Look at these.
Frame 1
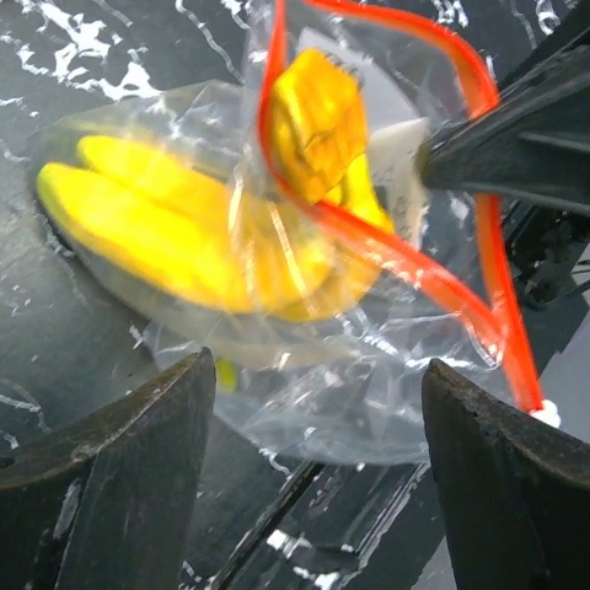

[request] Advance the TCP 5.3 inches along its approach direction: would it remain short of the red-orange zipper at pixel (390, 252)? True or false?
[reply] false
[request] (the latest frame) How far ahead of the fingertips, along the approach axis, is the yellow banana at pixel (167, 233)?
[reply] Roughly 3.8 inches ahead of the tips.
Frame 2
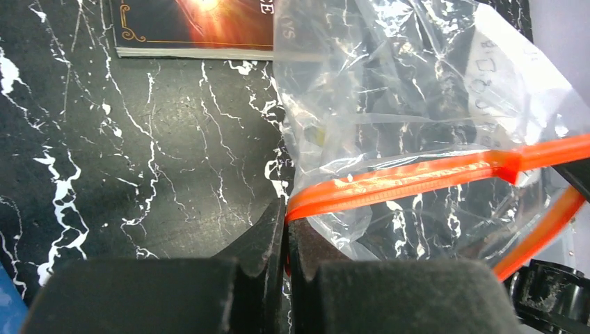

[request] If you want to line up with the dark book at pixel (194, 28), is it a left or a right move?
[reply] That's left.
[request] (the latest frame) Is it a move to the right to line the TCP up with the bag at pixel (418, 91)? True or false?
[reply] true
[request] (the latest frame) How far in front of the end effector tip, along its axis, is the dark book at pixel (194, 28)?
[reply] Roughly 7.4 inches.
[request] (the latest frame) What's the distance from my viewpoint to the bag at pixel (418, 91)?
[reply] It's 16.1 inches away.
